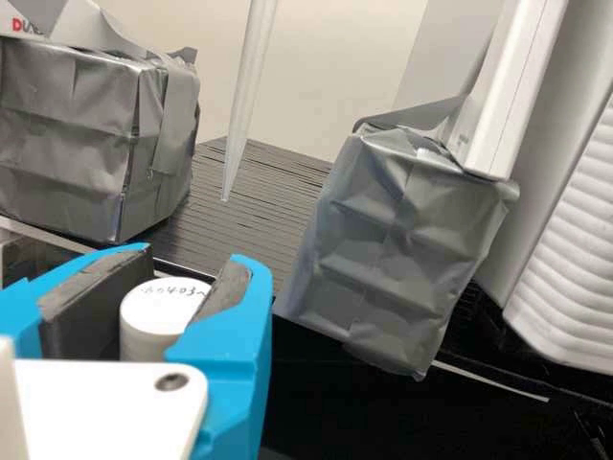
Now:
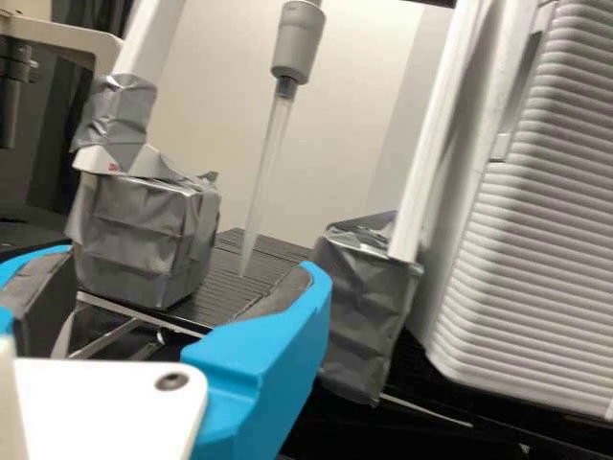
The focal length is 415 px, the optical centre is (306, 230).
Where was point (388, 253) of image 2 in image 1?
[463, 163]
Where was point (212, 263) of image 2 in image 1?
[196, 176]
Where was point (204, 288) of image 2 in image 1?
[187, 212]
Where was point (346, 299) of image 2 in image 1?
[387, 236]
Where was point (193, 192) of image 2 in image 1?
[151, 67]
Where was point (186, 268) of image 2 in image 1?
[152, 186]
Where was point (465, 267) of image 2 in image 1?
[592, 187]
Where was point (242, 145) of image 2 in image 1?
[236, 27]
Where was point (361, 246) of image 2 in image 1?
[417, 153]
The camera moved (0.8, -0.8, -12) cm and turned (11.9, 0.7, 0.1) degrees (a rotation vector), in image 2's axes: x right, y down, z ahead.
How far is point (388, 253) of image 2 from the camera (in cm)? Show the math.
Same point in image 1: (463, 163)
Lens distortion: small
With the camera's turn undone = (463, 163) rotated by (-11.9, -0.7, -0.1) degrees = (455, 250)
Disparity in x = 455 - 388 = 67 px
Pixels from centre = 455 - 306 = 149 px
Depth = (focal length * move right - pixels from centre * move ahead) / disparity = (415 * 0.8 - 149 * (-12)) / 67 = (332 - (-1788)) / 67 = 2120 / 67 = 31.6 cm
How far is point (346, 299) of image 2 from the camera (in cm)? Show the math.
Same point in image 1: (387, 236)
Lens distortion: small
With the camera's turn undone = (387, 236) rotated by (-11.9, -0.7, -0.1) degrees = (384, 323)
Disparity in x = 384 - 346 = 38 px
Pixels from centre = 384 - 306 = 78 px
Depth = (focal length * move right - pixels from centre * move ahead) / disparity = (415 * 0.8 - 78 * (-12)) / 38 = (332 - (-936)) / 38 = 1268 / 38 = 33.4 cm
